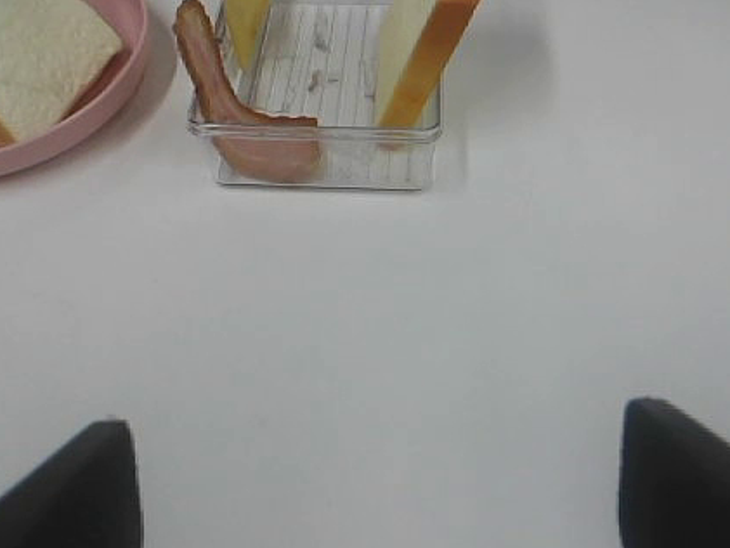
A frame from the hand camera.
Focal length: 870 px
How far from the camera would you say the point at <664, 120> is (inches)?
19.8 in
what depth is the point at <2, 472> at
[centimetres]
38.1 cm
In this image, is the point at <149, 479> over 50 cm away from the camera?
No
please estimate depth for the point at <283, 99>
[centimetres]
52.4 cm
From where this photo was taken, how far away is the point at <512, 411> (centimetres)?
39.1 cm
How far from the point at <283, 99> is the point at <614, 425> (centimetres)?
27.3 cm
